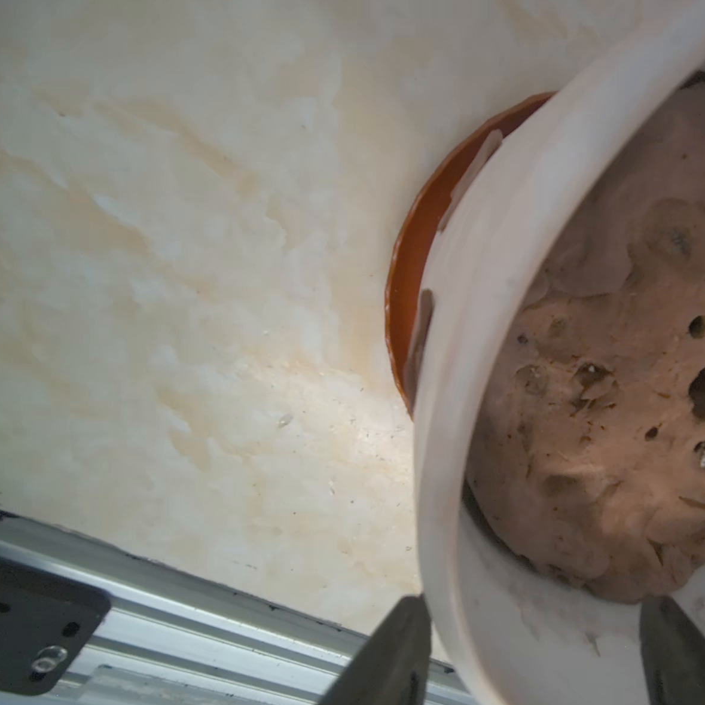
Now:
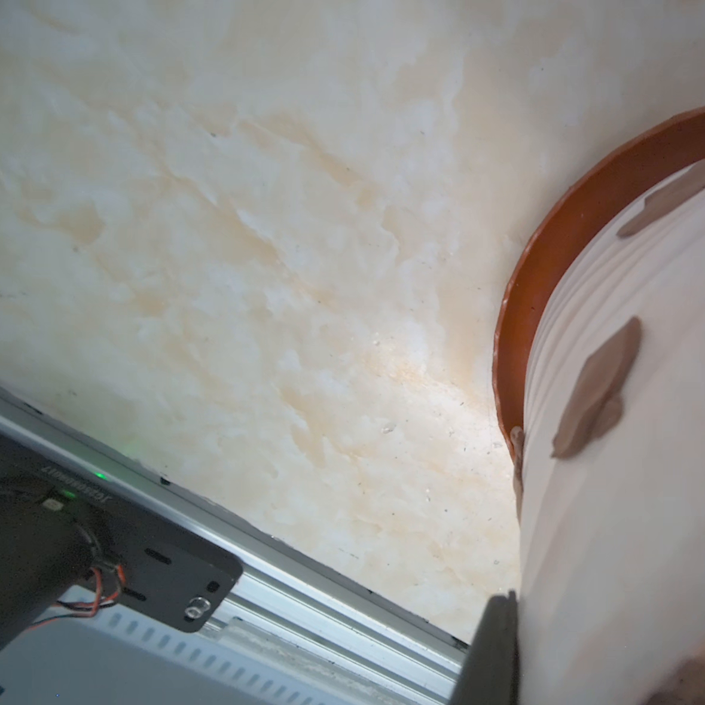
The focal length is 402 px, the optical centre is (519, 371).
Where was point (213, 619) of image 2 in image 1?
[70, 674]
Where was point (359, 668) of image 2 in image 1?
[263, 694]
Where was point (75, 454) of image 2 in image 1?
out of view
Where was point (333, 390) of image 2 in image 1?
[218, 385]
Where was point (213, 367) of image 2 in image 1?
[66, 370]
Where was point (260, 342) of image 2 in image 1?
[127, 339]
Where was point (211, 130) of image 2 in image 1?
[60, 109]
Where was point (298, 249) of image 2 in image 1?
[172, 237]
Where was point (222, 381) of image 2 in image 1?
[78, 385]
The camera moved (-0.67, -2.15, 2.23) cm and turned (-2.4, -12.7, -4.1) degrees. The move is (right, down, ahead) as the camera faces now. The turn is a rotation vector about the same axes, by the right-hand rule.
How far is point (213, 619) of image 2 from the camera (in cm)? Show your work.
Same point in image 1: (70, 674)
Lens distortion: small, but non-square pixels can throw off triangulation
Estimated depth: about 28.5 cm
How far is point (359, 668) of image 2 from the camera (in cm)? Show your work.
Same point in image 1: (263, 694)
Lens distortion: small, but non-square pixels can throw off triangulation
Estimated depth: about 31.2 cm
